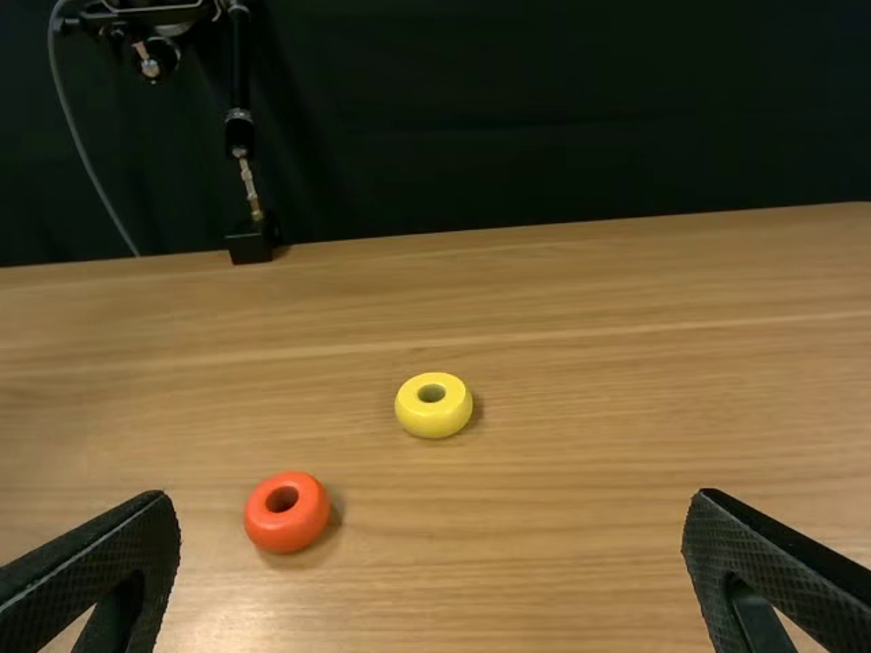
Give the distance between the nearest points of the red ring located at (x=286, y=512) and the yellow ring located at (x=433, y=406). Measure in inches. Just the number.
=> 2.6
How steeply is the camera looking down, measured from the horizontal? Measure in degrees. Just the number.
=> 32
